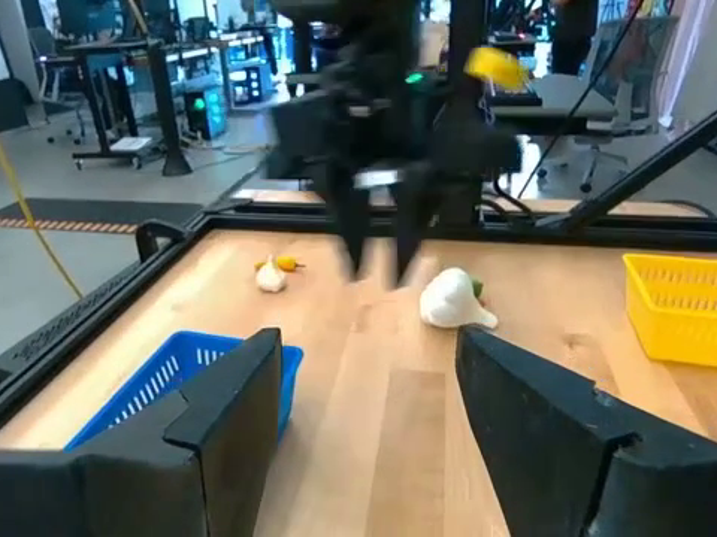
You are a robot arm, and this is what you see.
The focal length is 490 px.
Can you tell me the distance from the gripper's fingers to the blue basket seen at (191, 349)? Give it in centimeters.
31.2 cm.
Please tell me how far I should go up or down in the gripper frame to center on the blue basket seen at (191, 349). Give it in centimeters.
Down 13.7 cm.
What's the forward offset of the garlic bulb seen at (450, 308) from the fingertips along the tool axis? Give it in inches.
12.7 in.
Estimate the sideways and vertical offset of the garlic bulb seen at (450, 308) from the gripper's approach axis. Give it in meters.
Right 0.103 m, down 0.132 m.
